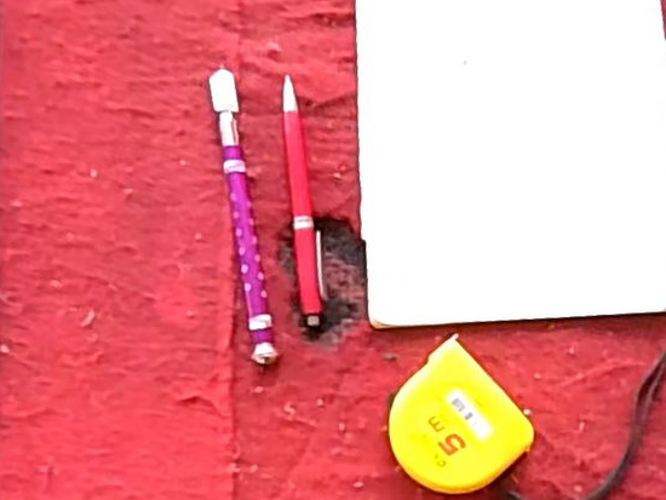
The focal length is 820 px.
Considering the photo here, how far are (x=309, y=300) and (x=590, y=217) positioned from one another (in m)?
0.166

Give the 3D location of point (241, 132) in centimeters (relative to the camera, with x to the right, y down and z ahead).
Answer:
(-5.0, -6.6, 49.7)

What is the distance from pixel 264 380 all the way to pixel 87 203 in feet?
0.478

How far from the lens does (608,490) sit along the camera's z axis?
422mm

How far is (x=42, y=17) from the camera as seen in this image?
0.531 metres

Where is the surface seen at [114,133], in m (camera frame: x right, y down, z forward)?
(-0.124, -0.065, 0.510)

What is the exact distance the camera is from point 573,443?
431 mm

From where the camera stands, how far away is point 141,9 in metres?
0.526

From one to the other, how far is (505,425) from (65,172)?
28.9 centimetres

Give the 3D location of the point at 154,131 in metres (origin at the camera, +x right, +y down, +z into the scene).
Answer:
(-0.101, -0.067, 0.506)

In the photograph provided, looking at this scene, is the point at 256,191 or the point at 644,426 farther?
the point at 256,191

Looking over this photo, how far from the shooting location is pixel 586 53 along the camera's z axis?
1.597ft

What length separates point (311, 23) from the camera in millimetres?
512

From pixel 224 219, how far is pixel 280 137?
0.057 meters

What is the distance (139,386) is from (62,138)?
0.501 ft

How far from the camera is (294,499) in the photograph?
0.444m

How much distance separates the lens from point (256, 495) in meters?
0.446

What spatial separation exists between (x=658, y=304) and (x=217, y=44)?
0.974 feet

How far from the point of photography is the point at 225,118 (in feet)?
1.614

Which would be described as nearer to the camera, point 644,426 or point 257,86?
point 644,426
